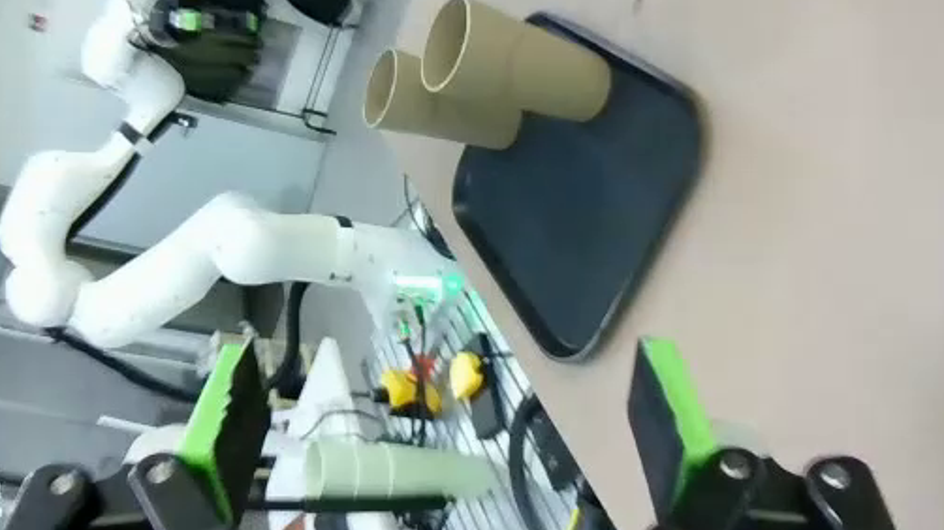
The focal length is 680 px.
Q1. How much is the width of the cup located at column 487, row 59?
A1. 7.0 cm.

